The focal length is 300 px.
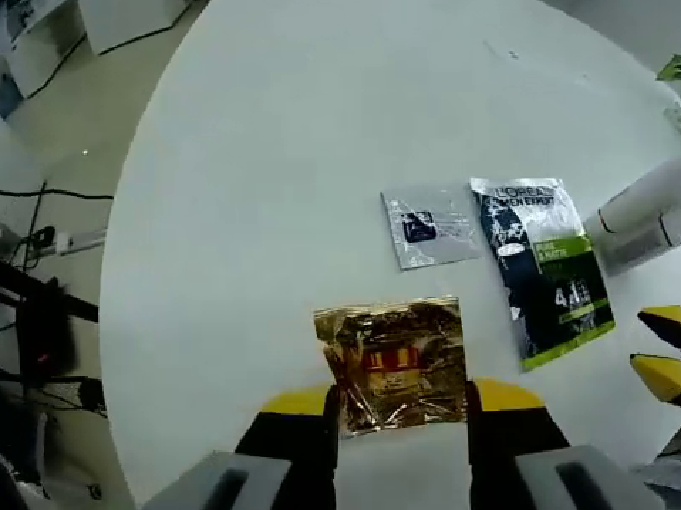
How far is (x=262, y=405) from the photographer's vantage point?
0.156 m

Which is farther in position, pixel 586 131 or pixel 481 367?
pixel 586 131

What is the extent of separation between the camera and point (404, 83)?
26.1cm

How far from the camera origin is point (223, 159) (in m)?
0.214

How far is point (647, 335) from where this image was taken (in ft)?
0.581

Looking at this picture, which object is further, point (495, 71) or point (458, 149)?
point (495, 71)

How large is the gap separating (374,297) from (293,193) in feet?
0.296

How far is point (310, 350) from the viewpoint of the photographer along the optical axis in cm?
17.0

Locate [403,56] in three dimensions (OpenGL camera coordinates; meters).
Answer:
(0.061, 0.226, -0.281)

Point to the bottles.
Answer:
(654,203)

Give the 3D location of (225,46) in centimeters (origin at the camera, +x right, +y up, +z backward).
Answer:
(-14.9, 23.9, -27.3)

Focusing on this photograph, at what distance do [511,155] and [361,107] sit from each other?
147 millimetres

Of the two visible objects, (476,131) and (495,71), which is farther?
(495,71)

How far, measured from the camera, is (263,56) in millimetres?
265

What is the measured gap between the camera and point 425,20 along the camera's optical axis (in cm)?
32.9

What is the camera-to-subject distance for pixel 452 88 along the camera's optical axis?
26.6 centimetres

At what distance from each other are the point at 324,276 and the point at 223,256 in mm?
68

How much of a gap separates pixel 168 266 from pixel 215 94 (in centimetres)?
16.8
